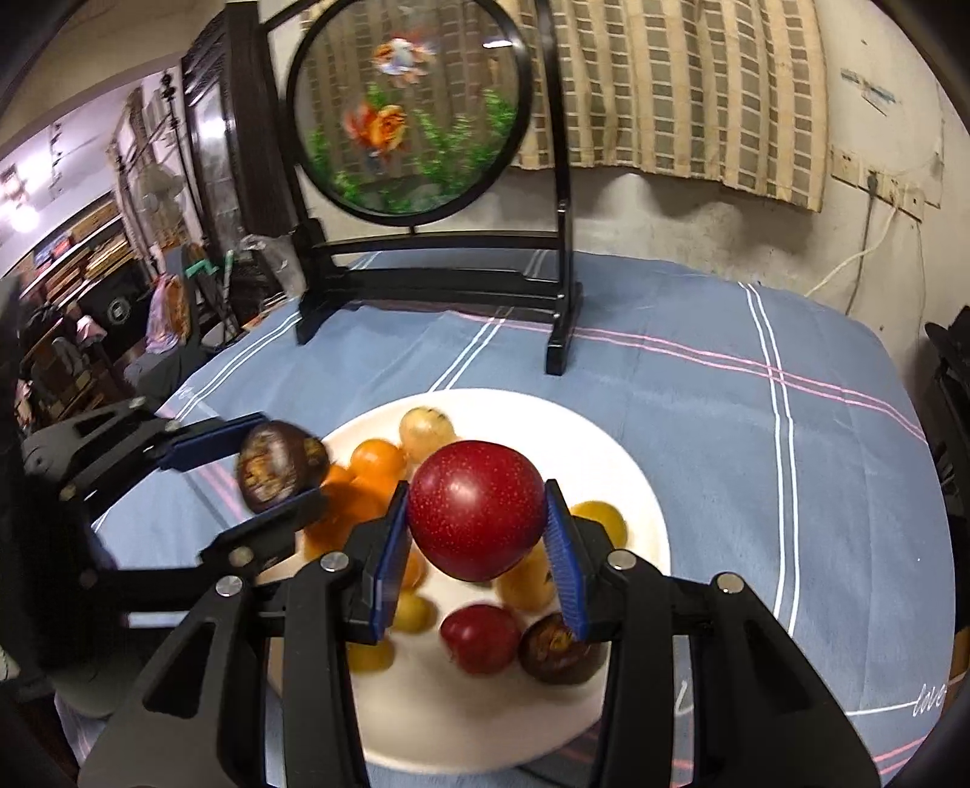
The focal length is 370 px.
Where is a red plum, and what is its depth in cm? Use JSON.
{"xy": [475, 510], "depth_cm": 9.1}
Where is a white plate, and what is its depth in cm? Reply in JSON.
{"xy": [612, 461], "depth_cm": 22.1}
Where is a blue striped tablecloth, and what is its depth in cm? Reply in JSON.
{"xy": [758, 437], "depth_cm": 22.9}
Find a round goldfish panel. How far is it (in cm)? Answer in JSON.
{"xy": [405, 103], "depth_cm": 27.9}
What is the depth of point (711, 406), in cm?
26.3
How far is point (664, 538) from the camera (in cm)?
17.2
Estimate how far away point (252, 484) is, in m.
0.129
